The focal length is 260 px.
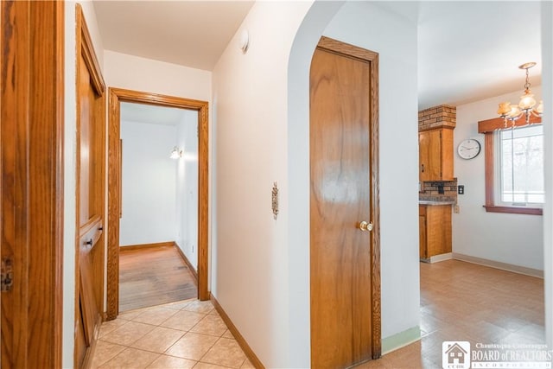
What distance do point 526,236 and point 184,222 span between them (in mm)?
4910

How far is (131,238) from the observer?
4816 millimetres

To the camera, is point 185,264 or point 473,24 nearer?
point 473,24

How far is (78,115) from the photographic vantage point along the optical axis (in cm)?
133

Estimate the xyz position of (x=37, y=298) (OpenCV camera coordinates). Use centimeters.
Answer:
(-81, 39, 89)

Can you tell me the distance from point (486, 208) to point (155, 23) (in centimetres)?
480

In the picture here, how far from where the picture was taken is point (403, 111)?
1957 millimetres

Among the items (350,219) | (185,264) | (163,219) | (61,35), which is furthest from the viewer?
(163,219)

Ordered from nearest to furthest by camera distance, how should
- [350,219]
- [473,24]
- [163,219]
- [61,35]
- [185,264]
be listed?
1. [61,35]
2. [350,219]
3. [473,24]
4. [185,264]
5. [163,219]

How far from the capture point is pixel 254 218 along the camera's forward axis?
167cm

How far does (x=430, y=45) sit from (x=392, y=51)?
0.90 metres

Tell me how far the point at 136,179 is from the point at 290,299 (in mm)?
4630

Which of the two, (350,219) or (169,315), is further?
(169,315)

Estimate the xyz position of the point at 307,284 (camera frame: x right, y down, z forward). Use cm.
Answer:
(15, 51, 132)

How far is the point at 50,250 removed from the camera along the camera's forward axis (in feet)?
3.00

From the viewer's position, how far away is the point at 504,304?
8.56 ft

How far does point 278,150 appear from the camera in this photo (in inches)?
53.7

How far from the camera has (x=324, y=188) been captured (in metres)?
1.60

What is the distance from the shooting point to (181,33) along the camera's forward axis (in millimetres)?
2068

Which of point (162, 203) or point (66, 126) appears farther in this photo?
point (162, 203)

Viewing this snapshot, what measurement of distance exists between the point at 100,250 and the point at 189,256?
62.9 inches

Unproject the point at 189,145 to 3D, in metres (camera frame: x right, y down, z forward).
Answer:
(-1.26, -0.56, 3.79)

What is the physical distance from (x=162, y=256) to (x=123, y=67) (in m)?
3.11
